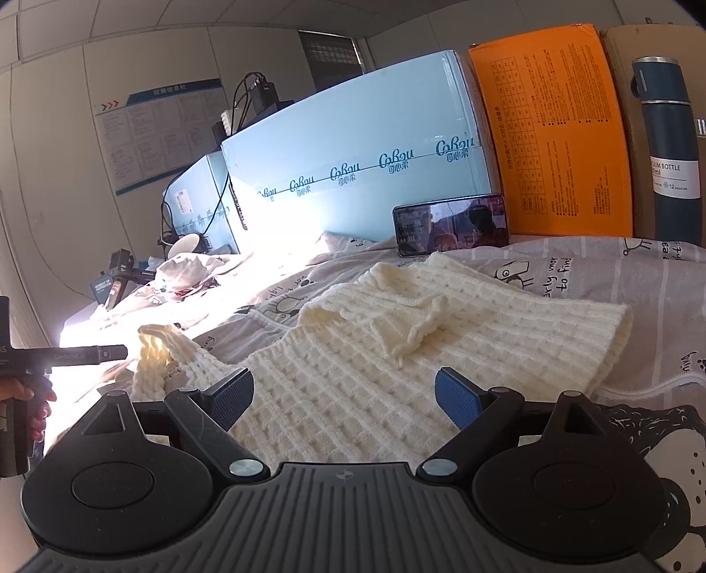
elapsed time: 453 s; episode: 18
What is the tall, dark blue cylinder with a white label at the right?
It is a vacuum bottle.
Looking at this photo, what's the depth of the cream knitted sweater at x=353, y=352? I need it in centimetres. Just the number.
24
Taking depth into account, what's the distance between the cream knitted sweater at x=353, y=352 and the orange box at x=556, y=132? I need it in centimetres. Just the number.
38
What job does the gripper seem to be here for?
It seems to be handling a piece of cloth laid out on a fabric-covered surface, perhaps to fold or straighten it.
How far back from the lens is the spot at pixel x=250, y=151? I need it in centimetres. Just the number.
55
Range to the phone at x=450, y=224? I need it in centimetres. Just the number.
42
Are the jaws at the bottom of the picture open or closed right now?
They are open.
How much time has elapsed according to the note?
453 s
